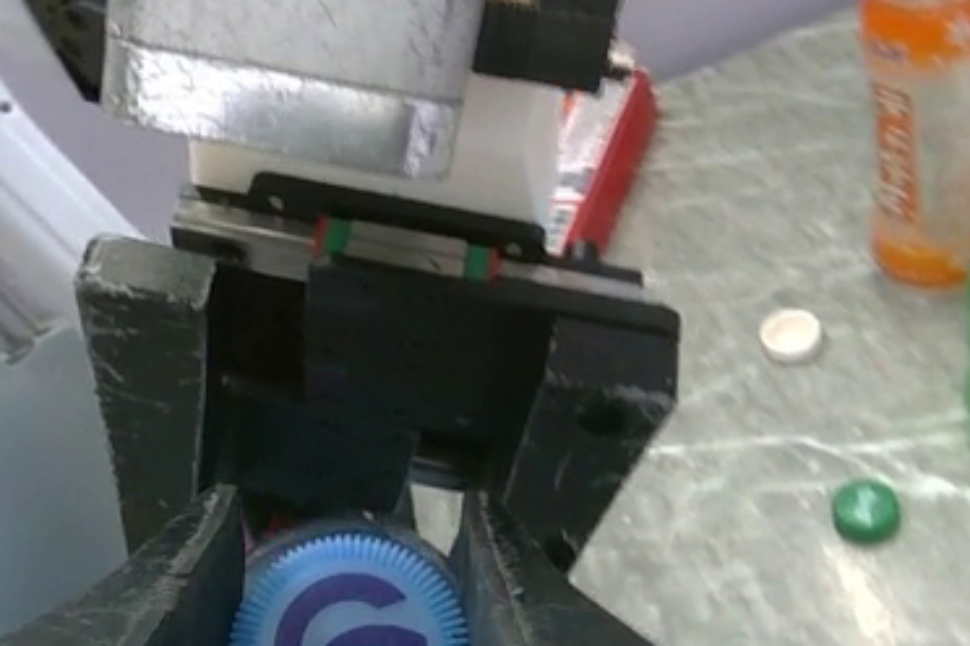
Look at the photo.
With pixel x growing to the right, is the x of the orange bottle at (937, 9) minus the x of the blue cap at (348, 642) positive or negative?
positive
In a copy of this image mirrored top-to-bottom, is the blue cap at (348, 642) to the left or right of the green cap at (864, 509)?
left
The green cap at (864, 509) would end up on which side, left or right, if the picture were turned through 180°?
left
